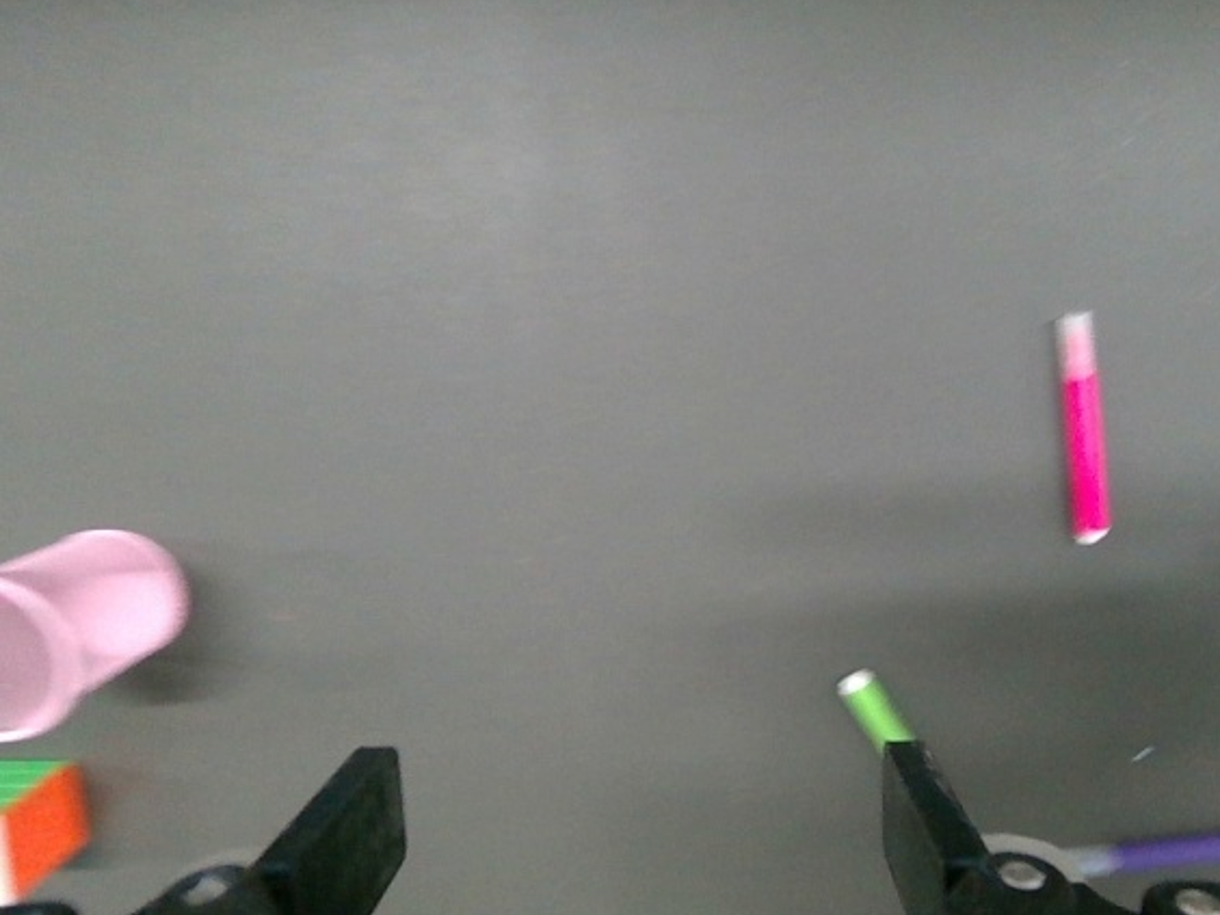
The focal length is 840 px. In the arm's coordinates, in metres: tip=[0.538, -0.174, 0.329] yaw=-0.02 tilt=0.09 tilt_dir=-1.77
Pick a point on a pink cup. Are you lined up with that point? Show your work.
Pink cup: at (94, 602)
Where the gripper would land: (690, 488)
Error right in the image: about -0.325 m
Error up in the image: about -0.047 m
Image right, in the arm's axes = (cos(yaw), sin(yaw)) = (cos(-0.02), sin(-0.02)) = (1.000, -0.020)
Image up, in the arm's axes = (-sin(yaw), cos(yaw)) = (0.020, 1.000)
Move = error right * image right + error up * image up = -0.325 * (1.000, -0.020) + (-0.047) * (0.020, 1.000) = (-0.326, -0.041) m
Target = tip + move = (0.538, -0.174) + (-0.326, -0.041) = (0.212, -0.215) m
Length of the move = sqrt((-0.326)^2 + (-0.041)^2) = 0.329 m
Lined up (within 0.02 m)? 0.329 >= 0.02, so no
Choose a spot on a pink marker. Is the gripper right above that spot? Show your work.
Pink marker: at (1089, 483)
Where the gripper would land: (690, 488)
Error right in the image: about 0.231 m
Error up in the image: about 0.000 m
Image right, in the arm's axes = (cos(yaw), sin(yaw)) = (cos(-0.02), sin(-0.02)) = (1.000, -0.020)
Image up, in the arm's axes = (-sin(yaw), cos(yaw)) = (0.020, 1.000)
Move = error right * image right + error up * image up = 0.231 * (1.000, -0.020) + 0.000 * (0.020, 1.000) = (0.231, -0.005) m
Target = tip + move = (0.538, -0.174) + (0.231, -0.005) = (0.769, -0.179) m
Length of the move = sqrt(0.231^2 + (-0.005)^2) = 0.231 m
Lined up (within 0.02 m)? 0.231 >= 0.02, so no
